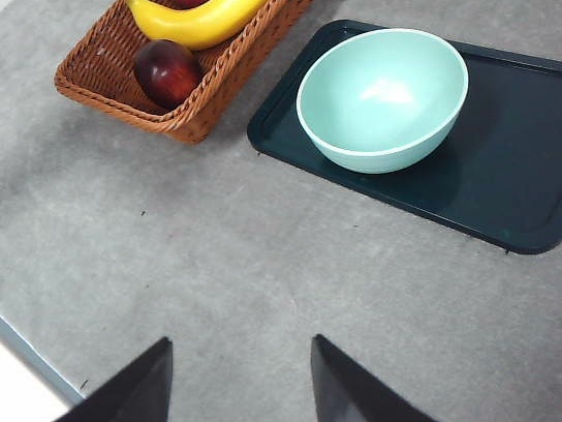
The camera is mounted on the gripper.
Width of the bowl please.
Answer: 0.121 m
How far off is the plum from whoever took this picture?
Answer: 0.436 m
